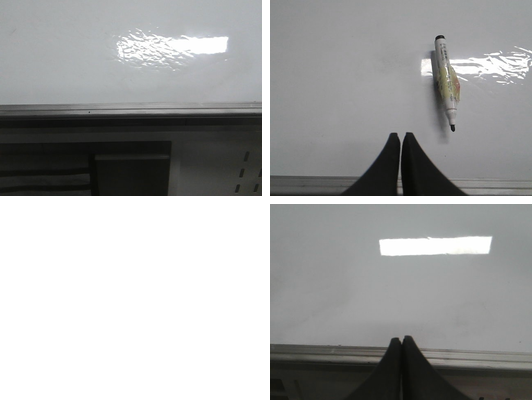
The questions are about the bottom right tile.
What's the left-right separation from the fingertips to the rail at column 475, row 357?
right: 8.4 centimetres

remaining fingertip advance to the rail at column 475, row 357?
approx. 9.2 centimetres

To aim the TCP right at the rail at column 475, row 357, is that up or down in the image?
down

